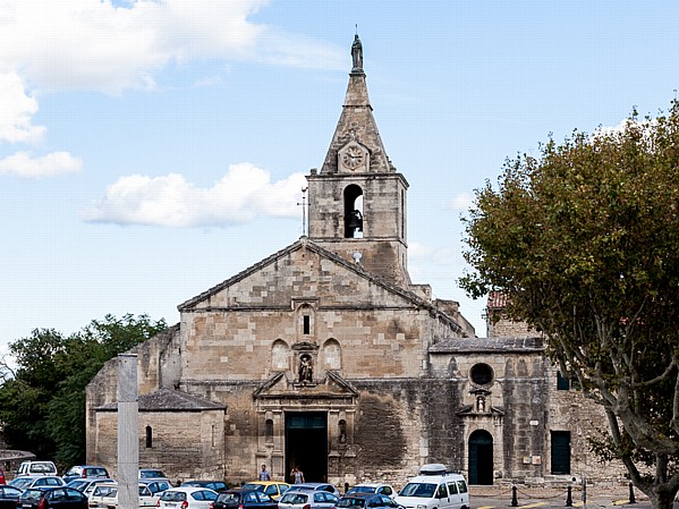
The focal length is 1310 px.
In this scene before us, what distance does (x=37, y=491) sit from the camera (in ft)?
147

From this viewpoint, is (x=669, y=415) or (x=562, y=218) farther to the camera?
(x=669, y=415)

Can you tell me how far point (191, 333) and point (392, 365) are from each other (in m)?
9.33

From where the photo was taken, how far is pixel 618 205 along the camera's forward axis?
32994 mm

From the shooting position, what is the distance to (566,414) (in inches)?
2222

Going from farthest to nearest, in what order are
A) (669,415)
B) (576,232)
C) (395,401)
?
1. (395,401)
2. (669,415)
3. (576,232)

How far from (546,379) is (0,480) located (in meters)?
23.1

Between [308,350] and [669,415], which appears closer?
[669,415]

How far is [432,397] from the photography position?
57.6m

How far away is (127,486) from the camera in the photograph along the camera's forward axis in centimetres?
3753

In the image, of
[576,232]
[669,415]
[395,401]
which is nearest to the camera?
[576,232]

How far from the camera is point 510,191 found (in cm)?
3686

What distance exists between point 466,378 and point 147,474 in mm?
14363

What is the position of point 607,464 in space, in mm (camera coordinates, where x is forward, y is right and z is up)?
(55952, 11438, -8966)

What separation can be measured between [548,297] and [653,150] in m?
5.36

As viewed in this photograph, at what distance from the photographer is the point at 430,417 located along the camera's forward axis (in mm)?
57526

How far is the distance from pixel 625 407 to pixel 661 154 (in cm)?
752

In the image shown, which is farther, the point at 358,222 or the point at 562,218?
the point at 358,222

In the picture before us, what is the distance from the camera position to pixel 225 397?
5937cm

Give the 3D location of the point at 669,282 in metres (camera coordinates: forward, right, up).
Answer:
(34.04, 8.58, -0.74)

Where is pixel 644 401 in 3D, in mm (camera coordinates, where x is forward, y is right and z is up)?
(40595, 9462, -4573)

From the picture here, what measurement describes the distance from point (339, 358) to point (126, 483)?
22.3m

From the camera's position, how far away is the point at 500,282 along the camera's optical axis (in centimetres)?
3805
